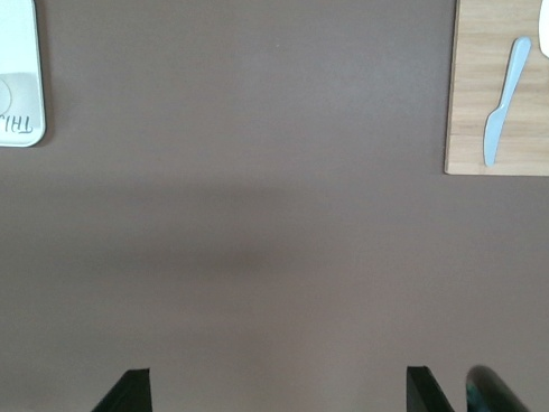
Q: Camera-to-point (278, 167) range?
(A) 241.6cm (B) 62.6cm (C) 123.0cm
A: (B) 62.6cm
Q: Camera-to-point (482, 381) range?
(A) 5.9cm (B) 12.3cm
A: (B) 12.3cm
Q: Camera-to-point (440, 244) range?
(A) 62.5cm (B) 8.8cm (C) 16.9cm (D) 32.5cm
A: (A) 62.5cm
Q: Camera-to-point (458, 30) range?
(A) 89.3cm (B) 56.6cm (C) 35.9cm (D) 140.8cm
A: (B) 56.6cm
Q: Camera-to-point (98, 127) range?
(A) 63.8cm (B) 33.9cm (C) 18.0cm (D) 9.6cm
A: (A) 63.8cm
